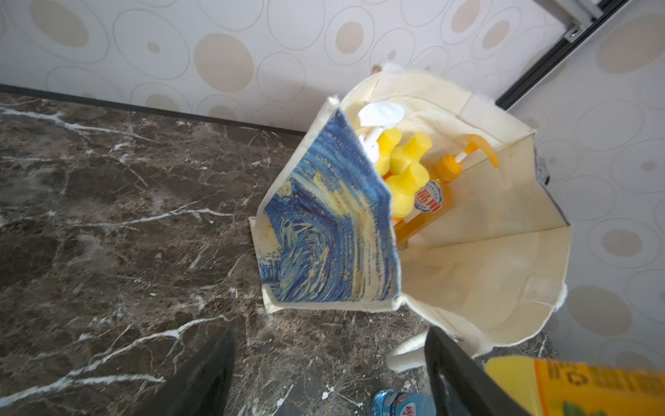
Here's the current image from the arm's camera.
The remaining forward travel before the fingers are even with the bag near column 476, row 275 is 19.8 centimeters.
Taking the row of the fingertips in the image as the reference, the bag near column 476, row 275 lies above it.
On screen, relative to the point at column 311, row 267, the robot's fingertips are lower.
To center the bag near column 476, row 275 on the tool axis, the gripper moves 21.4 centimeters to the right and 14.7 centimeters down.
